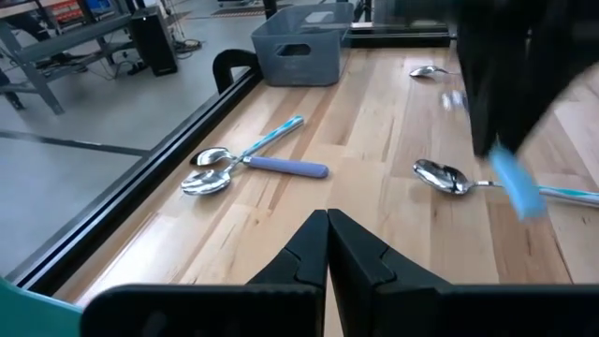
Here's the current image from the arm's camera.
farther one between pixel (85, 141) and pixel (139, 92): Pixel (139, 92).
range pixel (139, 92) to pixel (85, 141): 88.9 centimetres.
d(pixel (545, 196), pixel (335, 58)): 31.3 centimetres.
